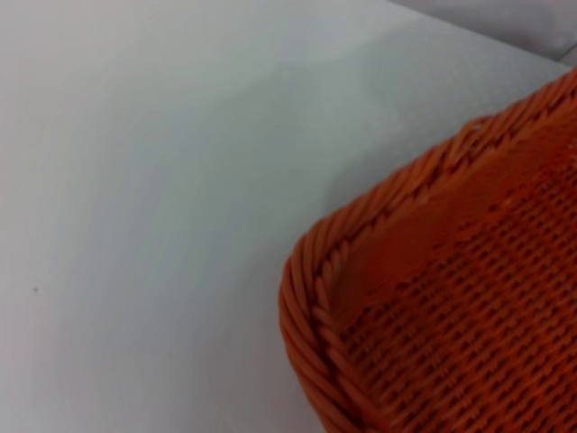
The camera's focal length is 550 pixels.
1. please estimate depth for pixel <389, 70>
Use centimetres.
Approx. 33.4cm
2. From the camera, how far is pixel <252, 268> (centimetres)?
Approx. 25.9cm
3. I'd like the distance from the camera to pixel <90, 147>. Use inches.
Approx. 10.0in
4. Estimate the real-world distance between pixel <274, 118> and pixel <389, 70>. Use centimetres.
Approx. 8.7cm
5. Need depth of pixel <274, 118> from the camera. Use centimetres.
Approx. 29.4cm
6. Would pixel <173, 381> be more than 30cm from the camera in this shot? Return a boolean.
False
